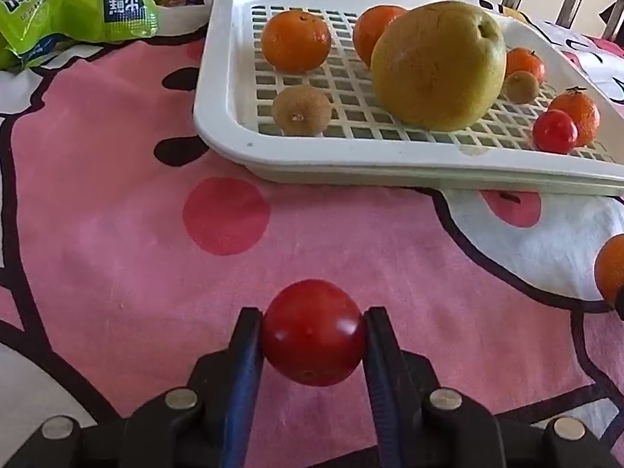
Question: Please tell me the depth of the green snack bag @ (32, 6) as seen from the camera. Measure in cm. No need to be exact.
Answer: It's roughly 19 cm from the lens.

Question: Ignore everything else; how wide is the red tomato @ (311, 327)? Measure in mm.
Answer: 29 mm wide.

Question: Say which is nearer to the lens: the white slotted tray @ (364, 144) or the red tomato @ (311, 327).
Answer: Should be the red tomato.

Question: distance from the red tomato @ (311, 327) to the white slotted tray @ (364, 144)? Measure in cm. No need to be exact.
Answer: Estimated: 8 cm.

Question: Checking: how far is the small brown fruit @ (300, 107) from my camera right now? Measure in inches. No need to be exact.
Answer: Close to 7 in.

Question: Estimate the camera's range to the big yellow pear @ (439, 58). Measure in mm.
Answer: It's about 179 mm away.

